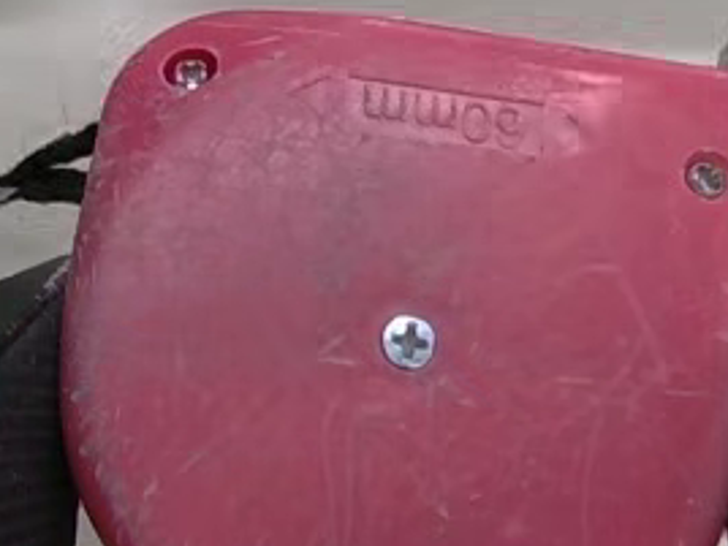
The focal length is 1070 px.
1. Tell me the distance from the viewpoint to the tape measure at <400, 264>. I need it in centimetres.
The tape measure at <400, 264> sits about 8.8 centimetres away.
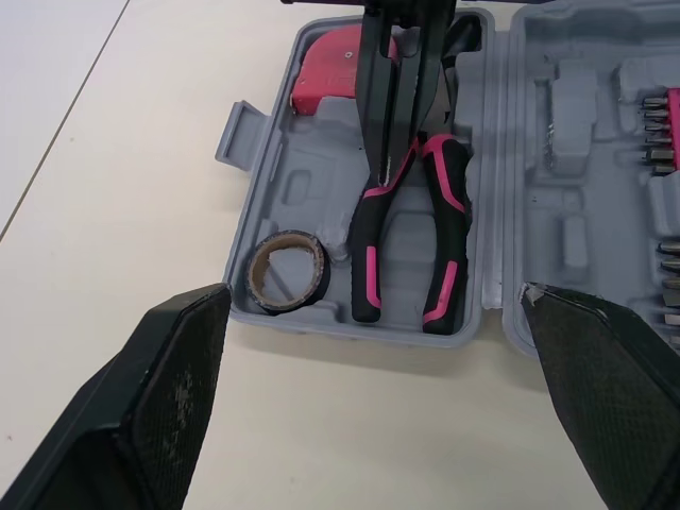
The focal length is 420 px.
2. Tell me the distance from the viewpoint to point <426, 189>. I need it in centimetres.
Point <426, 189> sits about 21.4 centimetres away.
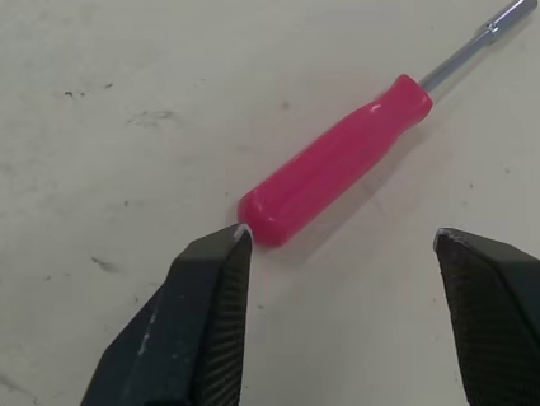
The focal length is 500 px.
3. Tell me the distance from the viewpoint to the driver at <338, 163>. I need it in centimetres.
The driver at <338, 163> sits about 16.8 centimetres away.
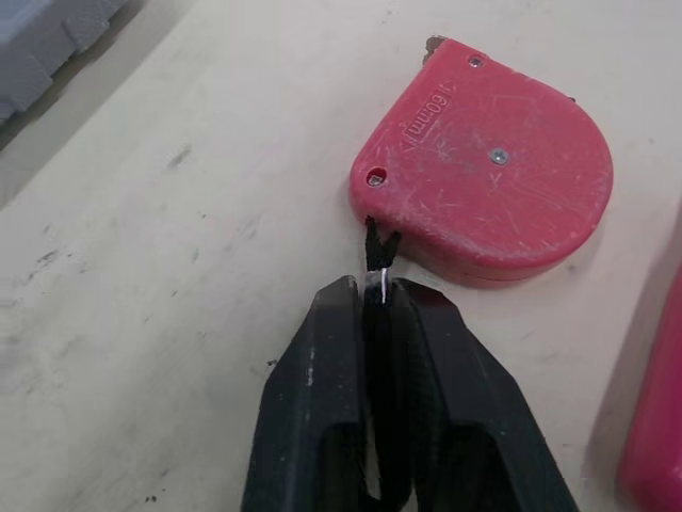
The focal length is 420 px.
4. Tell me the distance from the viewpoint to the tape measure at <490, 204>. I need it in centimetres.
The tape measure at <490, 204> sits about 9.4 centimetres away.
